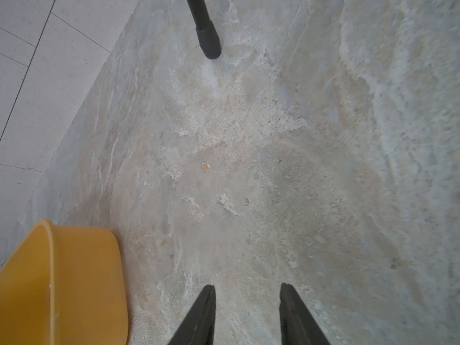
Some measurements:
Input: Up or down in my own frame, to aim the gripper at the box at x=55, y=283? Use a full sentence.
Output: In the gripper's own frame, pointing straight at the box at x=55, y=283 requires the gripper to move down.
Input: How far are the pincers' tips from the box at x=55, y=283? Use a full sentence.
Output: The box at x=55, y=283 sits 17.9 centimetres from the gripper's fingertips.
